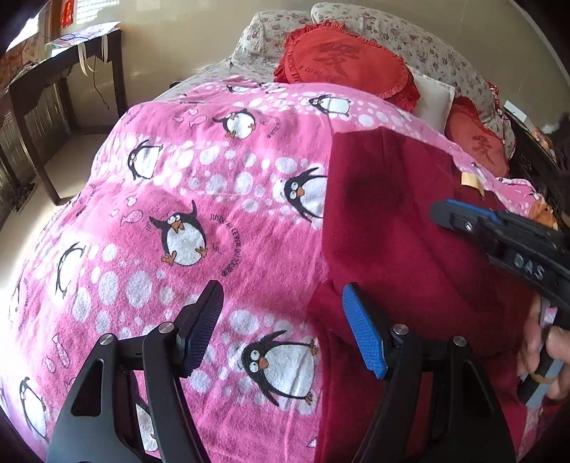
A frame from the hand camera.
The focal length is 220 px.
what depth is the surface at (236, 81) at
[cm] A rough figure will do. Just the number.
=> 42
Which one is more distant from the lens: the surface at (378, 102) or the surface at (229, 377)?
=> surface at (378, 102)
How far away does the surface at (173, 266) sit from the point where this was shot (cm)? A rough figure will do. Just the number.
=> 14
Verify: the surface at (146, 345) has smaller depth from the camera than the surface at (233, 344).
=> Yes
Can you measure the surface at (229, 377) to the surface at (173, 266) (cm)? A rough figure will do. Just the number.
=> 8
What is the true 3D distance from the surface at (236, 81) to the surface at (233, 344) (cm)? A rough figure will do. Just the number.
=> 53
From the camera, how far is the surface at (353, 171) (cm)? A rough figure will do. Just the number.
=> 16
